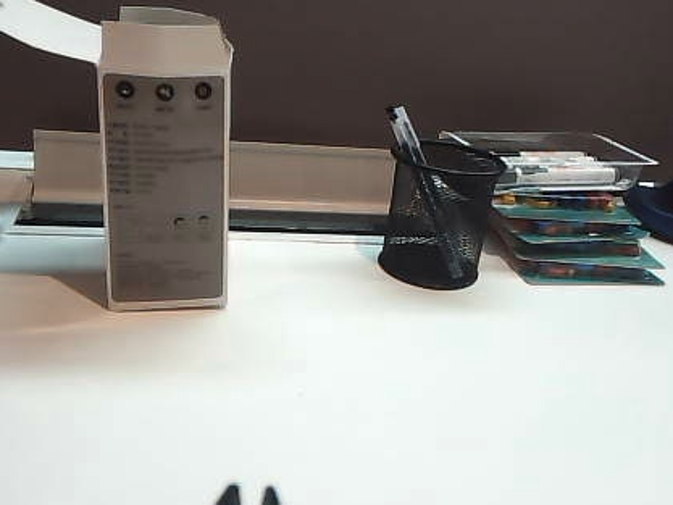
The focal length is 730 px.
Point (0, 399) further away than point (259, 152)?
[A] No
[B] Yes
A
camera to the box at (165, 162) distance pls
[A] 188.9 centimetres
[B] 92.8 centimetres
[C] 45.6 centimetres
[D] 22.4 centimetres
C
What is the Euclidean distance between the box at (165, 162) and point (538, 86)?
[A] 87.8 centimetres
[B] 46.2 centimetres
B
